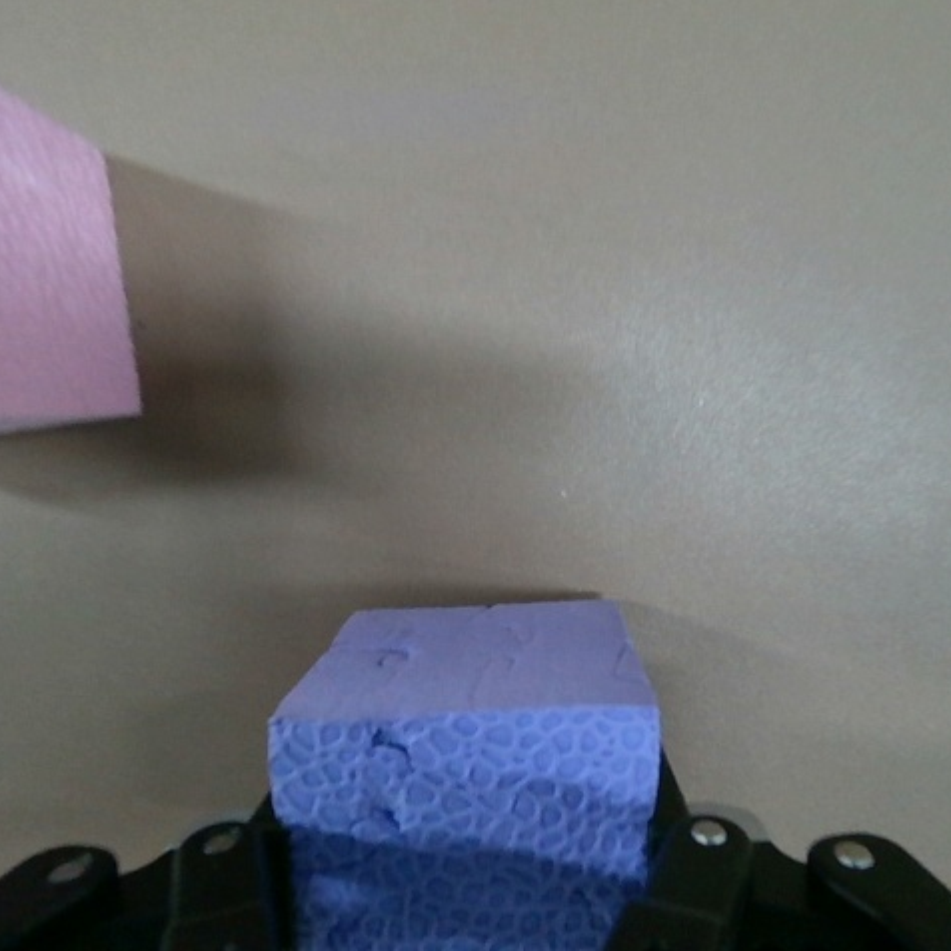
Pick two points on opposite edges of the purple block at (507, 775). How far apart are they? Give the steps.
Real size ~ 5.8 cm
Opposite edges: (272, 775), (656, 775)
Apparent size = 656 - 272 = 384 px
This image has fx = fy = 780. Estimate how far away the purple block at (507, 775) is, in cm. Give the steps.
Distance = focal length * real size / apparent size = 780 * 5.8 / 384 = 11.8 cm
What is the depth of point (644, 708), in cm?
11.7
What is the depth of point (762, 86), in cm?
17.2
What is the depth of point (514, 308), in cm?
17.5
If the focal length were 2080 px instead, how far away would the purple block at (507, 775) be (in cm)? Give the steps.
Distance = focal length * real size / apparent size = 2080 * 5.8 / 384 = 31.4 cm
